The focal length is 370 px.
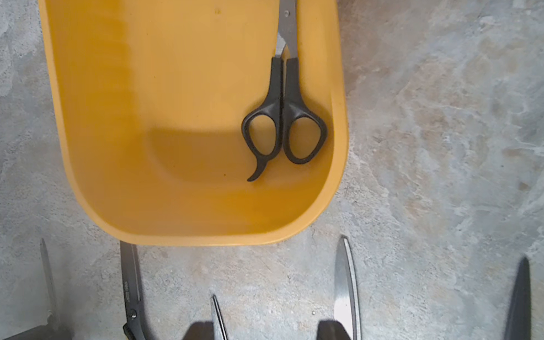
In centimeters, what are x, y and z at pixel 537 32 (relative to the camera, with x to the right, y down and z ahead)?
(13.7, -6.7, 18.8)

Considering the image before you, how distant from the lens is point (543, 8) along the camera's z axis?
185 millimetres

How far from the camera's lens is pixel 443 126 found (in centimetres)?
21.2

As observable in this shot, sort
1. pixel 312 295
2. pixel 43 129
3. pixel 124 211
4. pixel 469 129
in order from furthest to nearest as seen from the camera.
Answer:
pixel 43 129 → pixel 312 295 → pixel 124 211 → pixel 469 129

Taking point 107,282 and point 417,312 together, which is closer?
point 417,312

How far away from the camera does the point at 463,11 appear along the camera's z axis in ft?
0.645

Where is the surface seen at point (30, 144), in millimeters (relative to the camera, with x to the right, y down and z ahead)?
(-213, -22, 323)

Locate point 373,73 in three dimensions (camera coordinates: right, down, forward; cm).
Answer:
(6.0, -5.4, 21.8)

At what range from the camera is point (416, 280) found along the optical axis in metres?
0.235

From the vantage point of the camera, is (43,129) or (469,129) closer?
(469,129)

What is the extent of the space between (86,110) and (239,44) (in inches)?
4.09

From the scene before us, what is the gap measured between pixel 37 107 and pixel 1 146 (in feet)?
0.191

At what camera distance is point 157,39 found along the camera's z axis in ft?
0.840

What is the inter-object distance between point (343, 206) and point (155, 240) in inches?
4.52

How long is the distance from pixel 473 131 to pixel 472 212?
43 millimetres

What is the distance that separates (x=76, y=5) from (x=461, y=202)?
0.257 meters

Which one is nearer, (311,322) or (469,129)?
(469,129)

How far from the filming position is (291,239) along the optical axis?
0.841 feet

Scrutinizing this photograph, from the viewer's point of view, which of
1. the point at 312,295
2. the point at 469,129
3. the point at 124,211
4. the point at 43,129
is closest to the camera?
the point at 469,129

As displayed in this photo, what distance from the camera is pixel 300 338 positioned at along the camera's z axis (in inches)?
10.58

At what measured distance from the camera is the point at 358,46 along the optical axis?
0.218 metres

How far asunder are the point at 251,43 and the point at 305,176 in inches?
3.44

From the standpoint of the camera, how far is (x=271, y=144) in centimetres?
24.3
